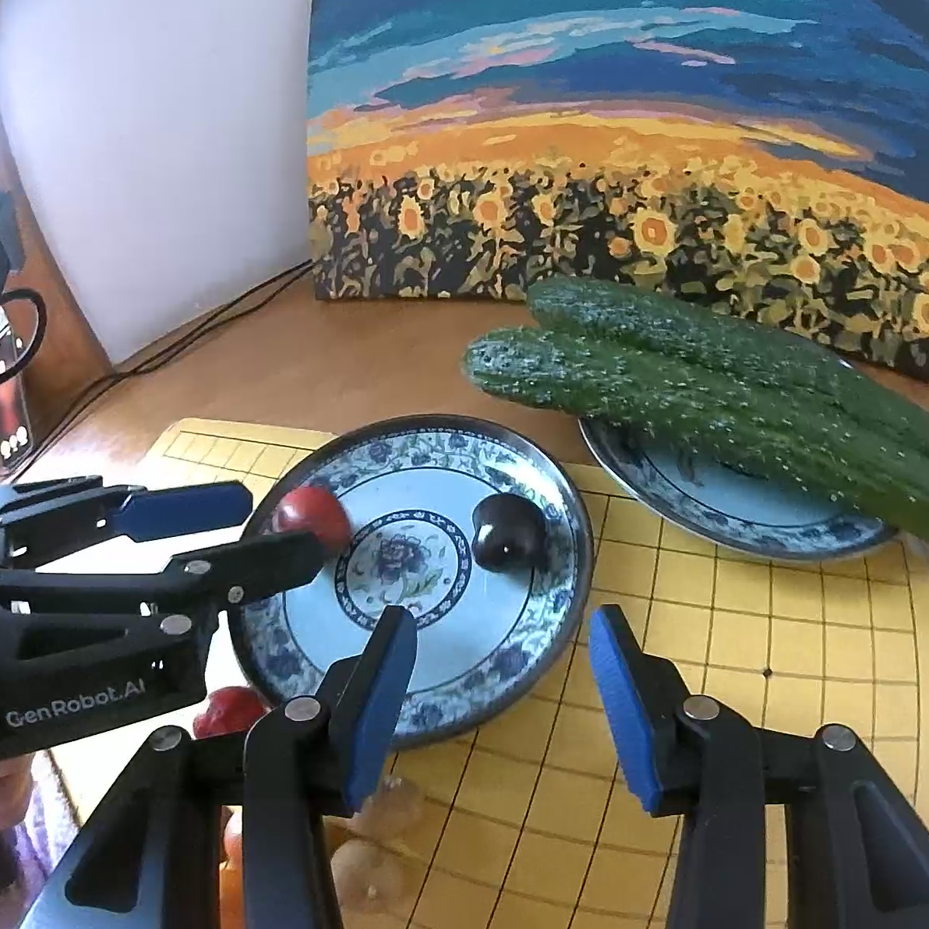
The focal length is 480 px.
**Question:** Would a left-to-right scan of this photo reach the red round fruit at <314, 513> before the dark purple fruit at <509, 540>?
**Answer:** yes

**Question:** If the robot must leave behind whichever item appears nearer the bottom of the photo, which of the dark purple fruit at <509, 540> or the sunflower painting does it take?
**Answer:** the sunflower painting

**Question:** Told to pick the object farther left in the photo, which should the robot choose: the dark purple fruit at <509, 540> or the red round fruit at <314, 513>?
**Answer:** the red round fruit

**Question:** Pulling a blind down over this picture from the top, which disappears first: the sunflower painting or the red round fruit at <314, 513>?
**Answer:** the sunflower painting

